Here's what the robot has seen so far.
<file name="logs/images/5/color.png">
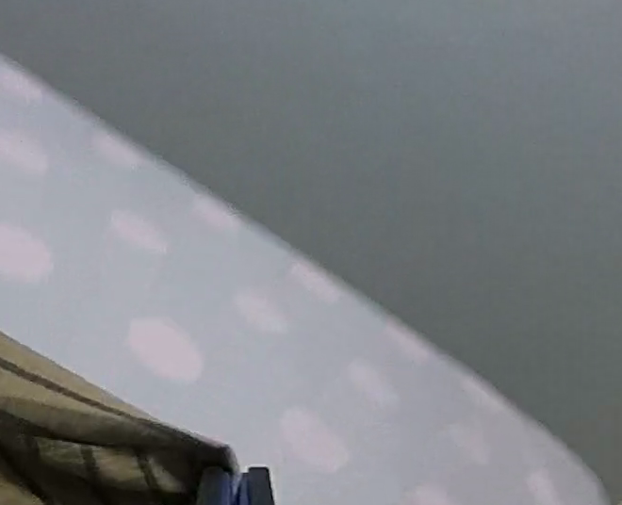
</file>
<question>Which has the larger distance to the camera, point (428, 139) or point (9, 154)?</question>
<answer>Point (428, 139).</answer>
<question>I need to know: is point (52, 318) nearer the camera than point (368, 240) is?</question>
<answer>Yes.</answer>
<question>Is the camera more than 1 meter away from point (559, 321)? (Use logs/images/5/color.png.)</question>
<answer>Yes.</answer>
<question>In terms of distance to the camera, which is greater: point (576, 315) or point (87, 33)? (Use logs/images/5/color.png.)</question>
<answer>Point (576, 315).</answer>
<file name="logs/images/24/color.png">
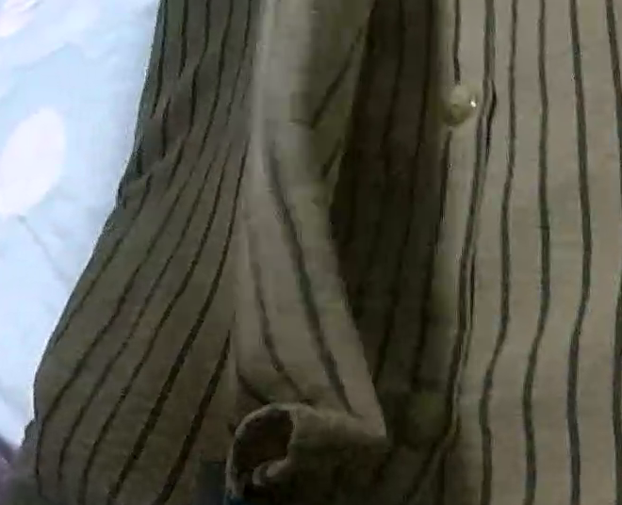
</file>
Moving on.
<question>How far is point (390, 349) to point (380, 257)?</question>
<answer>0.03 meters.</answer>
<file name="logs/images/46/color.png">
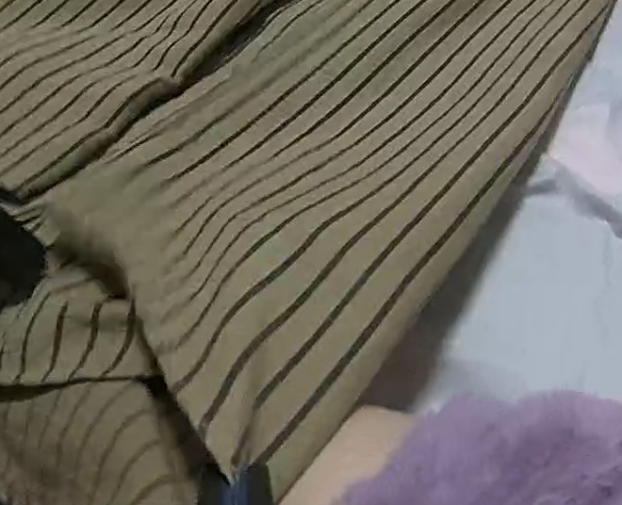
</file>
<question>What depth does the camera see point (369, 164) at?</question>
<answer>0.26 meters.</answer>
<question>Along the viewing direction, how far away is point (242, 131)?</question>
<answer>0.27 meters.</answer>
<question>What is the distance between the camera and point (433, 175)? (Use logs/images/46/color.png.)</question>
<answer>0.26 meters.</answer>
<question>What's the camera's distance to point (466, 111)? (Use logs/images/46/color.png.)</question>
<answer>0.29 meters.</answer>
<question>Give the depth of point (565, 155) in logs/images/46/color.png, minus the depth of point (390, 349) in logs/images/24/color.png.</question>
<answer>0.12 meters.</answer>
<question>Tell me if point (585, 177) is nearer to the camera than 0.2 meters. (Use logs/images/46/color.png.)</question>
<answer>No.</answer>
